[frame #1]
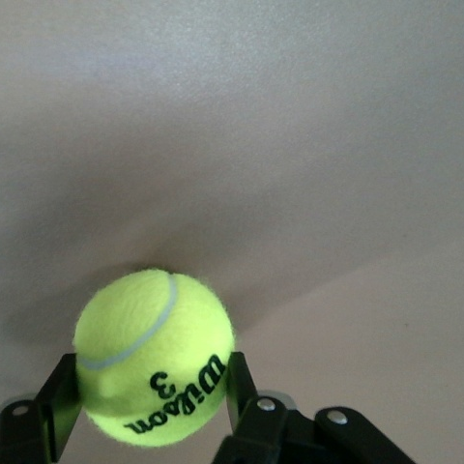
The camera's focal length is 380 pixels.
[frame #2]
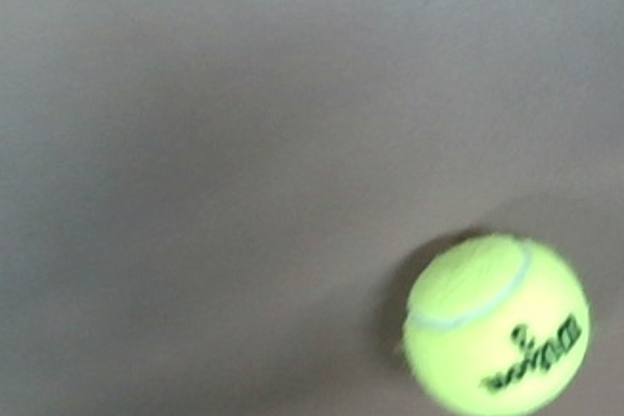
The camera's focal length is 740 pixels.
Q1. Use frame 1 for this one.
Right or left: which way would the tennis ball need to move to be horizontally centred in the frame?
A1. right

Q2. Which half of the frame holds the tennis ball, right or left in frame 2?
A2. right

